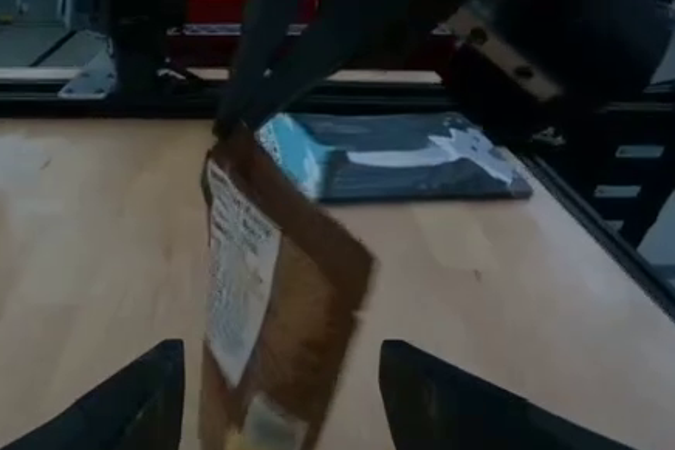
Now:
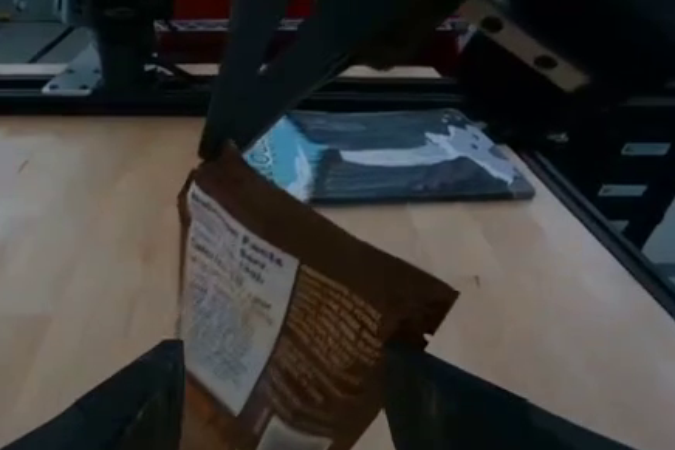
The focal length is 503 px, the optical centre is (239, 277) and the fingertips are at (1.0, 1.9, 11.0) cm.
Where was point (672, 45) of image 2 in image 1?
[634, 62]
